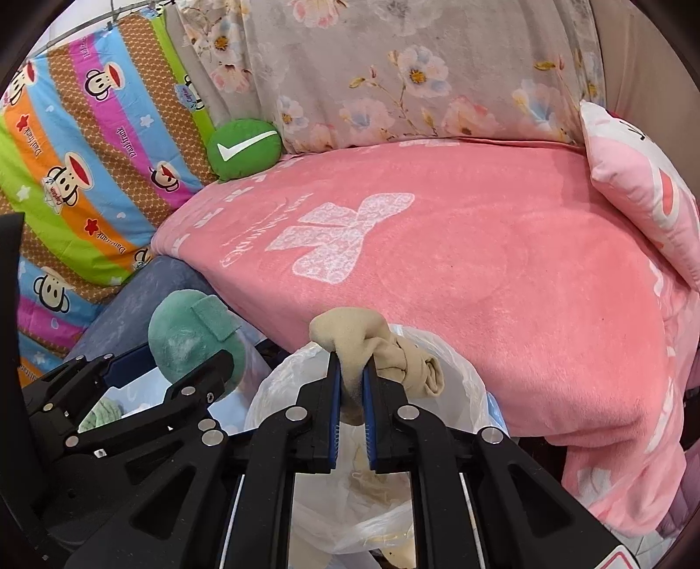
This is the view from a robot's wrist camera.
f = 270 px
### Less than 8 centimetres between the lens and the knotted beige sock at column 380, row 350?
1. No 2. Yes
1

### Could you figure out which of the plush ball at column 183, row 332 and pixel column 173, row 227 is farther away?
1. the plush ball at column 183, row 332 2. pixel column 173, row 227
2

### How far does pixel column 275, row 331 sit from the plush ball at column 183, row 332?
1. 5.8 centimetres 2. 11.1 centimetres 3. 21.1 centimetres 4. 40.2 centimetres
4

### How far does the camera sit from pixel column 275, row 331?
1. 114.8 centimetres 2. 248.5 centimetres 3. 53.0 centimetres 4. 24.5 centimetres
3

